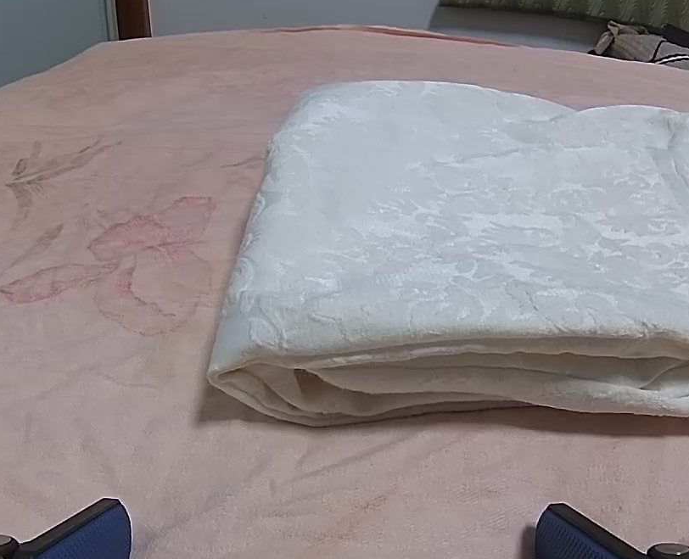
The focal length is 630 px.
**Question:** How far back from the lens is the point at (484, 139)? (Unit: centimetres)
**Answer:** 26.8 centimetres.

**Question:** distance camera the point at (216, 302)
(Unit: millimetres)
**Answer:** 219 millimetres.

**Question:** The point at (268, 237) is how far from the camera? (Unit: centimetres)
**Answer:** 18.7 centimetres.

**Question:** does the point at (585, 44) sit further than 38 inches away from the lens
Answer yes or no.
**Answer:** Yes.

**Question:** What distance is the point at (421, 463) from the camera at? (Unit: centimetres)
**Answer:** 15.8 centimetres.

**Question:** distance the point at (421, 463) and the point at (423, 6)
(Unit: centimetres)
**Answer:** 154.0 centimetres.

